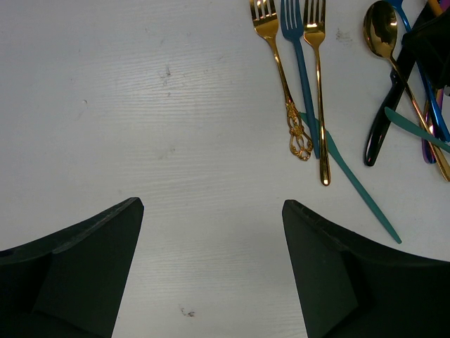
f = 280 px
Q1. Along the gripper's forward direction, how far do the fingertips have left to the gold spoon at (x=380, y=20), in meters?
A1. About 0.214 m, forward only.

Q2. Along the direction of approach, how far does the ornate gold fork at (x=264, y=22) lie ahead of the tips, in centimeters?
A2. About 22.6 cm along the axis.

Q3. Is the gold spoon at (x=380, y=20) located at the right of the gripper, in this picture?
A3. yes

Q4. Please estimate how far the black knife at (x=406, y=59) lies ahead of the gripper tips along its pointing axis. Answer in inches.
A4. Estimated 7.9 in.

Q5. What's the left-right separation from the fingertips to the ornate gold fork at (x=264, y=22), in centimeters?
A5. My estimate is 4.9 cm right.

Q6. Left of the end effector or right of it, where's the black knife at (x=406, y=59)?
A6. From what I can see, right.

